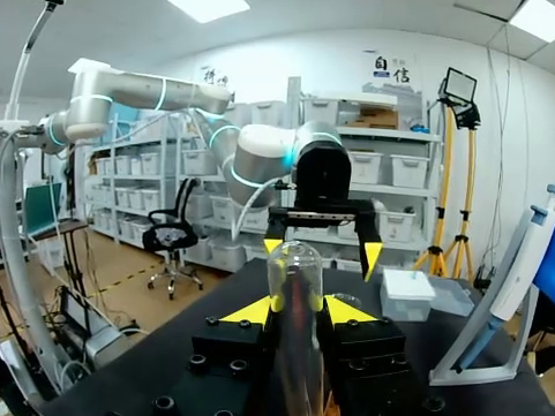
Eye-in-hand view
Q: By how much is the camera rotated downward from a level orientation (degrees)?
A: 10°
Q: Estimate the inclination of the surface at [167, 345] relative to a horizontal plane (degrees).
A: 0°
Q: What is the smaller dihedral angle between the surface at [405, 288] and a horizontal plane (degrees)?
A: 3°
